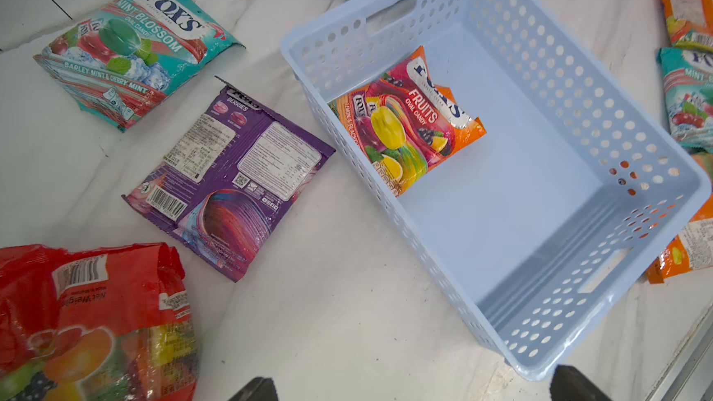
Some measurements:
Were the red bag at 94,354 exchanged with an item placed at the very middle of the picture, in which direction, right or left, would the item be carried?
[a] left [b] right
a

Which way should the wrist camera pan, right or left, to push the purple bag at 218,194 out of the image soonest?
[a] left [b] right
b

